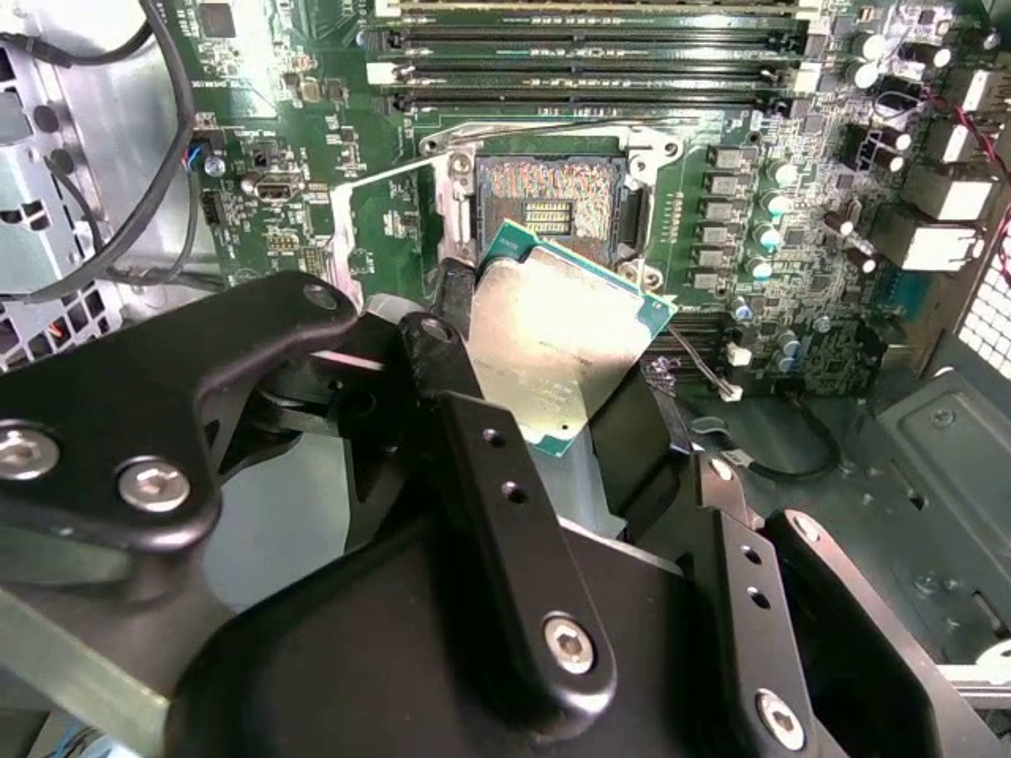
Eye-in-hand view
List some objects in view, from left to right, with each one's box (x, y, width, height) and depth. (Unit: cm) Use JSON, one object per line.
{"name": "black cable", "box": [0, 22, 153, 46], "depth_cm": 22.6}
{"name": "black cable", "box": [44, 158, 169, 131], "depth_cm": 29.1}
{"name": "green motherboard", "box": [164, 0, 834, 395], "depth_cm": 24.8}
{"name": "black cable", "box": [174, 272, 52, 22], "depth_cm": 29.3}
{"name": "black cable", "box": [747, 396, 95, 87], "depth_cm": 27.0}

